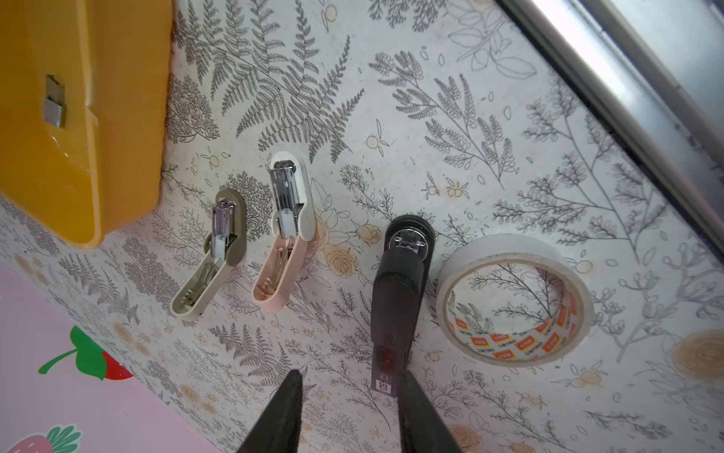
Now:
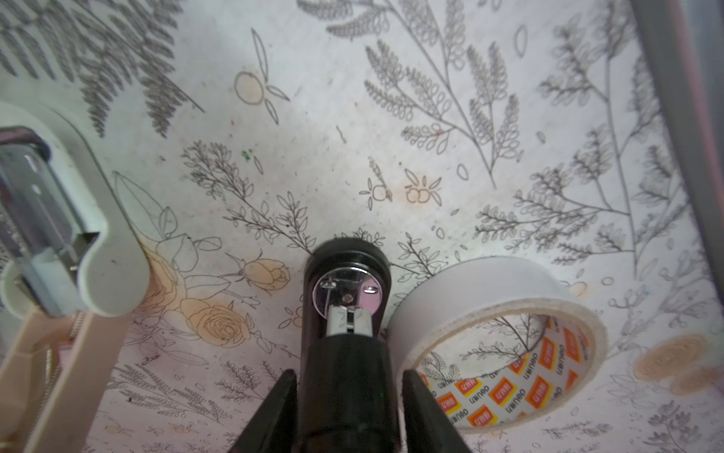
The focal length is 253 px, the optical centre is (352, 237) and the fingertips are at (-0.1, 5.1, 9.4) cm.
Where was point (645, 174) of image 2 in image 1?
[617, 182]
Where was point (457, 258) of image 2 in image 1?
[482, 233]
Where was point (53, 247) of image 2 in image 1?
[289, 207]
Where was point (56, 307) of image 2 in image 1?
[284, 234]
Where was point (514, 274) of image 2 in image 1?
[518, 242]
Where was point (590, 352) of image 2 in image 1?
[578, 302]
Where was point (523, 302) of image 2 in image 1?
[513, 254]
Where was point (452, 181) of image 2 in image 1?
[475, 184]
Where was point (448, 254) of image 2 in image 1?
[476, 230]
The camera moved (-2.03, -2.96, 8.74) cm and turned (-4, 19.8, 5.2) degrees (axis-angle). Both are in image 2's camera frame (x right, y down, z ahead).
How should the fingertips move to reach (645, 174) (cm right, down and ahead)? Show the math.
Match in image 1: (617, 182)
Lens distortion: small
Corrected for the turn = (617, 182) rotated by (4, -19.8, -5.2) degrees = (476, 163)
Shift in x = 476 - 645 = -169 px
Pixels from centre = 476 - 352 = 124 px
Depth = (focal length × move right - pixels from centre × move ahead) / shift = (253 × (-2.03) - 124 × 8.74) / (-169) = (-513.59 - 1083.76) / (-169) = -1597.35 / (-169) = 9.5 cm
Right of the camera = (x - centre x) × depth / focal length = (645 - 352) × 9.5 / 253 = 11.0 cm
Down from the camera = (y - centre y) × depth / focal length = (174 - 237) × 9.5 / 253 = -2.4 cm
From the fingertips = (right, down, depth) - fingertips = (11.0, -2.4, 9.5) - (-0.1, 5.1, 9.4) = (11.1, -7.5, 0.1) cm
Between the fingers? no
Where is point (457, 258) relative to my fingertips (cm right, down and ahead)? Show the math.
Match in image 1: (482, 233)
Lens distortion: small
Corrected for the turn = (482, 233) rotated by (4, -19.8, -5.2) degrees = (384, 210)
Shift in x = 384 - 457 = -73 px
Pixels from centre = 384 - 352 = 32 px
Depth = (focal length × move right - pixels from centre × move ahead) / shift = (253 × (-2.03) - 32 × 8.74) / (-73) = (-513.59 - 279.68) / (-73) = -793.27 / (-73) = 10.9 cm
Right of the camera = (x - centre x) × depth / focal length = (457 - 352) × 10.9 / 253 = 4.5 cm
Down from the camera = (y - centre y) × depth / focal length = (258 - 237) × 10.9 / 253 = 0.9 cm
From the fingertips = (right, down, depth) - fingertips = (4.5, 0.9, 10.9) - (-0.1, 5.1, 9.4) = (4.6, -4.2, 1.5) cm
Between the fingers? no
